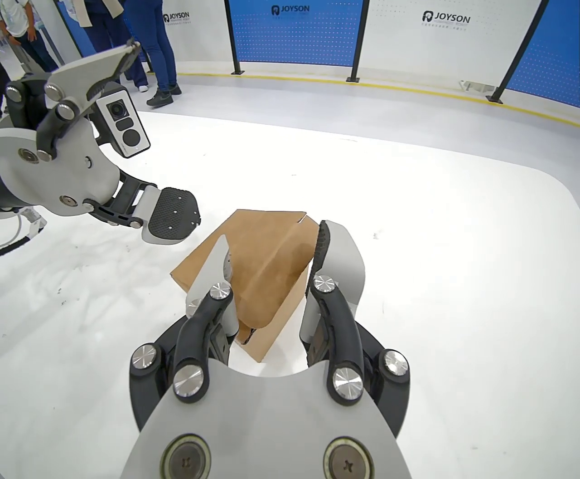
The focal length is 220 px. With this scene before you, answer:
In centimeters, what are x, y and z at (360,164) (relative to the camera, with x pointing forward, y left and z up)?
(36.0, -14.4, 12.0)

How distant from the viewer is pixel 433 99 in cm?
206.9

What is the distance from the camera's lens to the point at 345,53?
2.23 m

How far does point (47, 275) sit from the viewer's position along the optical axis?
274 mm

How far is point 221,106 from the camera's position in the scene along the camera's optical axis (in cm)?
217.3

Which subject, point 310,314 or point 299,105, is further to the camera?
point 299,105

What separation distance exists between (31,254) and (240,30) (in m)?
3.11

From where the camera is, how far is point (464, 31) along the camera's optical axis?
70.15 inches

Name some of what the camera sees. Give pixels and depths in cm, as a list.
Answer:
- carton (268,272): 12.5 cm

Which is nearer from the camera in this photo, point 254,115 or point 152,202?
point 152,202

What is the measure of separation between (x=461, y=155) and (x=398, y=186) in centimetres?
15.7

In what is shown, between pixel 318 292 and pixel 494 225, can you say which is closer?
pixel 318 292

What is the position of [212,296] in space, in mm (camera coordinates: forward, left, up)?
(85, 24, -24)

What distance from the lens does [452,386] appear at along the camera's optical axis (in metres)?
0.17

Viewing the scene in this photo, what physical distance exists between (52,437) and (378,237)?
37.8cm

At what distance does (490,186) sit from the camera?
1.004 ft

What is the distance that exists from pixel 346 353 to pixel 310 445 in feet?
0.08

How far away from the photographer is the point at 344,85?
7.734 ft
